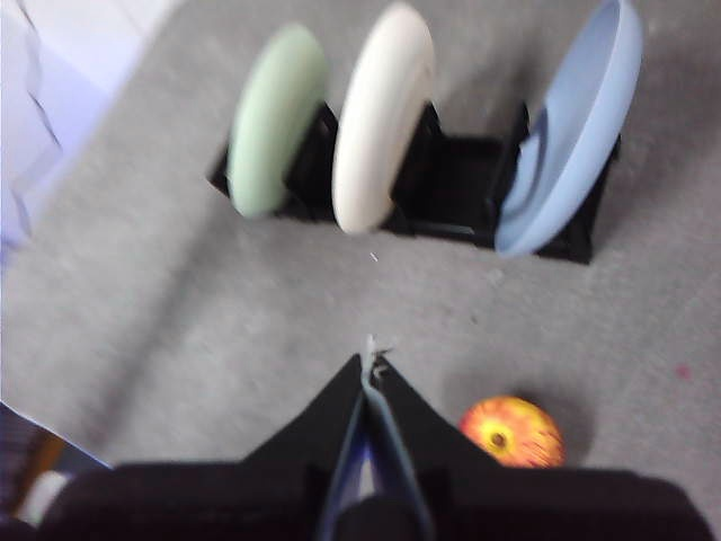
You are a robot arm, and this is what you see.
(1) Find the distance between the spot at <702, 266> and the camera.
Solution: The spot at <702, 266> sits about 39.1 cm away.
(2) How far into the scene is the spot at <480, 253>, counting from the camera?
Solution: Estimated at 47.8 cm.
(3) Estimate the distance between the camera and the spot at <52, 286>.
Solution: 75.0 cm, roughly.
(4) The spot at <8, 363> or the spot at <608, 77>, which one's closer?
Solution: The spot at <608, 77> is nearer the lens.
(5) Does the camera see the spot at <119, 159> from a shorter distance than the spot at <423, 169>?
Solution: No
